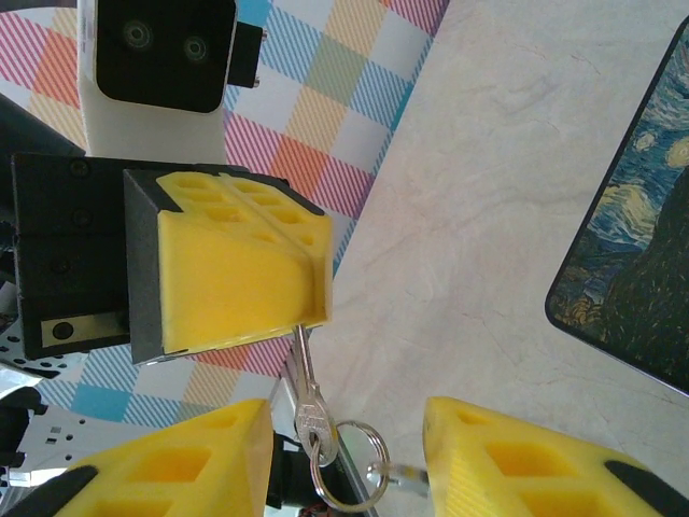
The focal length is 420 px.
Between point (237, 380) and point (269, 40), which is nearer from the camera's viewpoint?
point (269, 40)

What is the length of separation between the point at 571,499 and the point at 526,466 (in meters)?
0.014

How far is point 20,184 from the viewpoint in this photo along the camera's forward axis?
0.121 metres

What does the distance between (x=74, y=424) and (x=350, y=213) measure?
52.6 centimetres

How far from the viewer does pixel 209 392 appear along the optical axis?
0.800 m

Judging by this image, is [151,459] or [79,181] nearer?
[151,459]

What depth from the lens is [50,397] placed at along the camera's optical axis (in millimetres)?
715

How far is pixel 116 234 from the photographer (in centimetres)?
13.9

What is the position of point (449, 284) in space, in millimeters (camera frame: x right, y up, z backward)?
(118, -27, -454)

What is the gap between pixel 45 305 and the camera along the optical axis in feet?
0.440

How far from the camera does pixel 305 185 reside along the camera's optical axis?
0.745 meters

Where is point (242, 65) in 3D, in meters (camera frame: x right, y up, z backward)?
(-0.035, 0.071, -0.154)

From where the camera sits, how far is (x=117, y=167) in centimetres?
13.6

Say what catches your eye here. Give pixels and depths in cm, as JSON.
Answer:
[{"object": "key", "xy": [309, 401], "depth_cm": 10.2}]

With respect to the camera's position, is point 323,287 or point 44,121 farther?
point 44,121

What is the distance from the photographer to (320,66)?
69.8 cm

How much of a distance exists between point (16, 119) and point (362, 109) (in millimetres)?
619

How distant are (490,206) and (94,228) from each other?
381 mm
